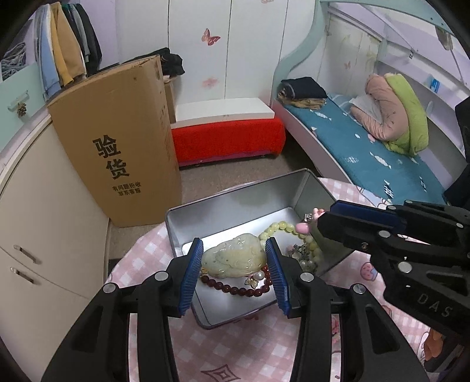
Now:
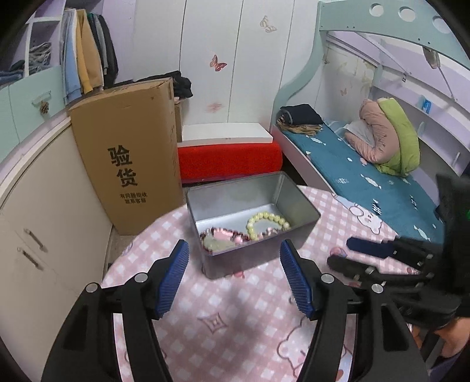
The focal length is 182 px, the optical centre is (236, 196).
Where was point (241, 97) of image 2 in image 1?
[238, 71]
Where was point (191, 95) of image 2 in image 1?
[183, 71]
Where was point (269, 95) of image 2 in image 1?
[269, 68]
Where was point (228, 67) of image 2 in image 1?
[221, 40]
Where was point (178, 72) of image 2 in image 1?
[167, 49]
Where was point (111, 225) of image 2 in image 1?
[107, 219]
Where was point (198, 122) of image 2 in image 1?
[193, 100]
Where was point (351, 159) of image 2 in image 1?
[359, 135]
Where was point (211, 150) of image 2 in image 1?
[209, 128]
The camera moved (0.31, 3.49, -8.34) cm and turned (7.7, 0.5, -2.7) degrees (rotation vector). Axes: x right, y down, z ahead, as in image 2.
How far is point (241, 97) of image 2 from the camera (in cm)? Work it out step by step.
Same point in image 1: (238, 71)
Lens distortion: too large to triangulate
Depth by eye ≈ 130.5 cm
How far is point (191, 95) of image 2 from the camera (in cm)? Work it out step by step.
Same point in image 1: (183, 71)
Lens distortion: too large to triangulate
Depth by eye ≈ 108.7 cm
